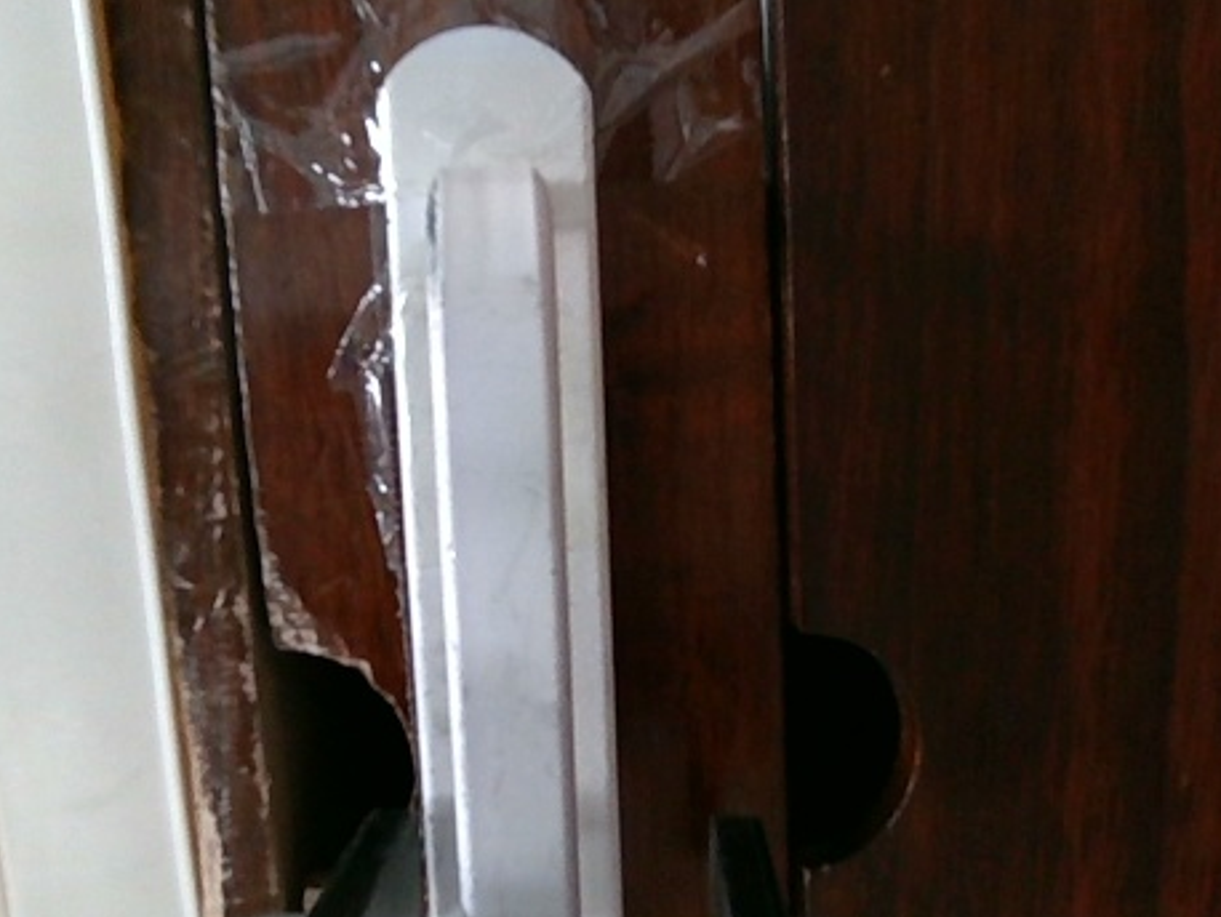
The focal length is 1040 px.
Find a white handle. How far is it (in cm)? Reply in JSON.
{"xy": [497, 601], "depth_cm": 13.2}
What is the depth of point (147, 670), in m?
0.156
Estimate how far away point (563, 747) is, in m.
0.136
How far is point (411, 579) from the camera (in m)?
0.153
